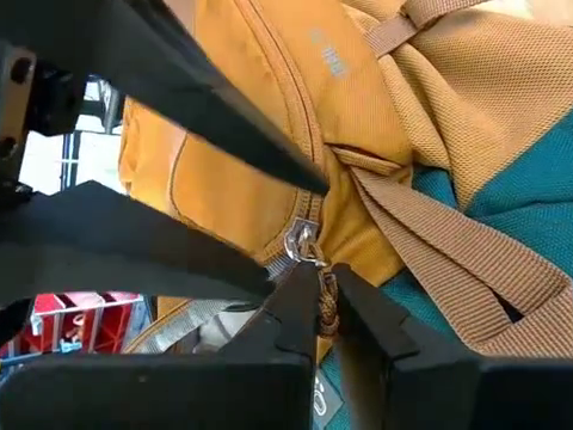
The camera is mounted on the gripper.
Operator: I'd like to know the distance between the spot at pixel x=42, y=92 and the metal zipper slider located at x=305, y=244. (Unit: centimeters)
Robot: 9.2
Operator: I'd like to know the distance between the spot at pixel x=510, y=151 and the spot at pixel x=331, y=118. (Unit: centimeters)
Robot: 6.3
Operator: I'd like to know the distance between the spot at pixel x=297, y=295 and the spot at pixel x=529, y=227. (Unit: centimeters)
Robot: 9.0
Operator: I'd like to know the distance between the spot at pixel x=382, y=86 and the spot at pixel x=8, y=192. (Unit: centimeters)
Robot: 12.8
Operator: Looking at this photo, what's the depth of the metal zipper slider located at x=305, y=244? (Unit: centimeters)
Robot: 13.0
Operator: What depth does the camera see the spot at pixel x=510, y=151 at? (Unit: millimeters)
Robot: 133
